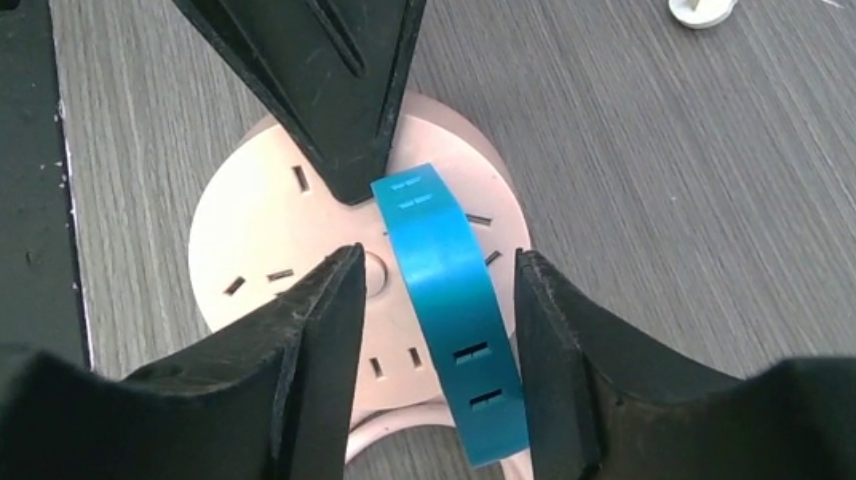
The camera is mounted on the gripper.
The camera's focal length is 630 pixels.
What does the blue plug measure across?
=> 1.6 cm, roughly.
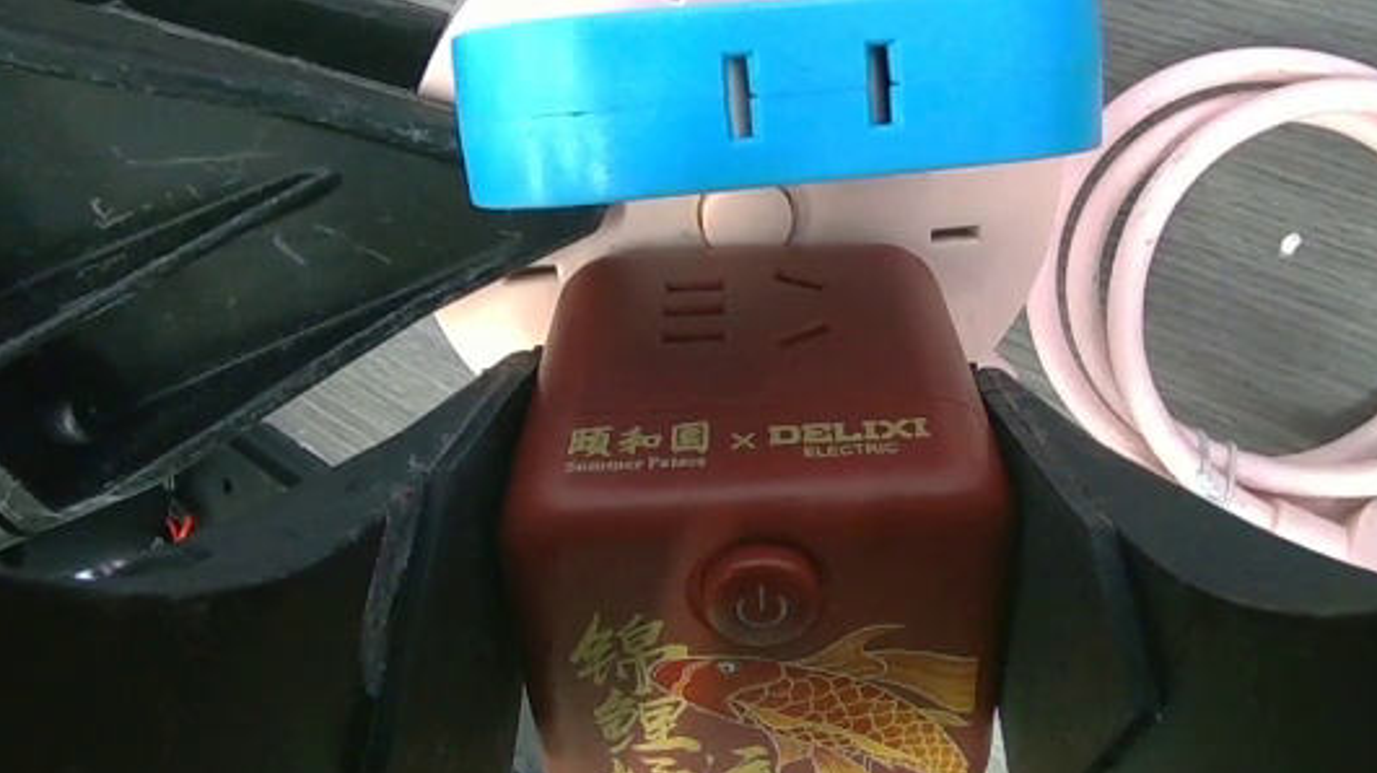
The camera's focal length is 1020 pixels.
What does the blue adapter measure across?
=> 1.9 cm, roughly.
